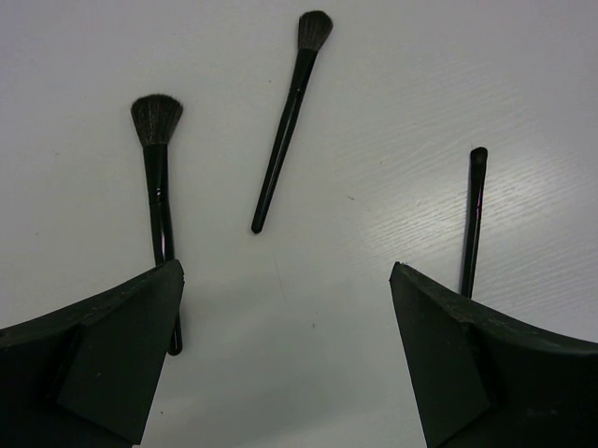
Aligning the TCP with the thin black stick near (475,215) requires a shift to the right.
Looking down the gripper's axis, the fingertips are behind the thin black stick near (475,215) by 3.2 inches.
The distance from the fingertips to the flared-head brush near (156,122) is 7.1 inches.
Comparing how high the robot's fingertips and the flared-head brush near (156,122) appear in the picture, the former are lower.
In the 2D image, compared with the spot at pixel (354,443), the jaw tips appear higher.
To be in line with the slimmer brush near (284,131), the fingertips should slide 0.2 inches to the left.
